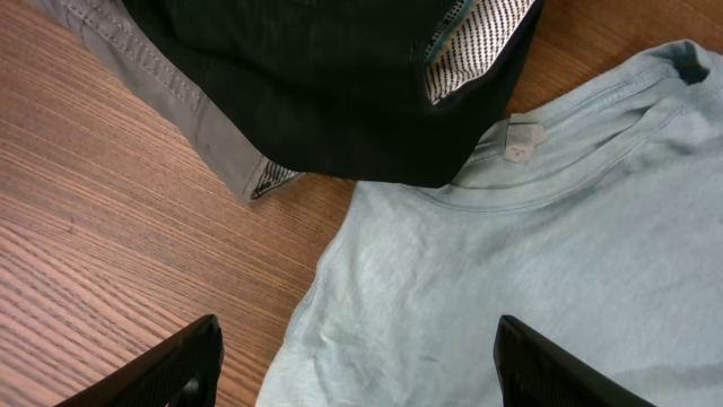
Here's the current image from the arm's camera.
Operator: Which way is the fabric at (568, 242) from the fingertips, left or right, and how far?
a. right by 137 mm
b. left by 137 mm
Robot: a
Operator: how far forward must the claw go to be level with the fabric at (568, 242)
a. 134 mm
b. 250 mm
Robot: a
